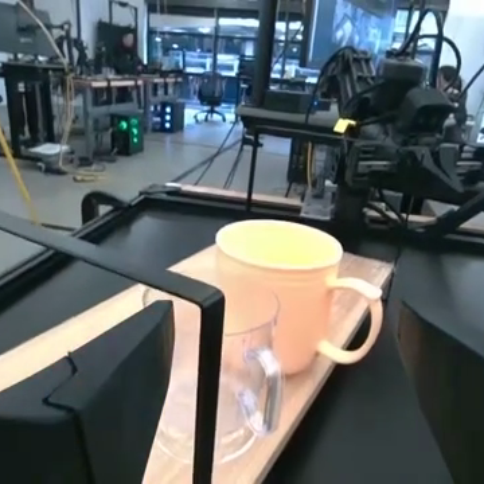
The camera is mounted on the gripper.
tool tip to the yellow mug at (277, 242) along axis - 21.2 centimetres.
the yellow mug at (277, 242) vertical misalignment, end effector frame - Down 5.3 centimetres.
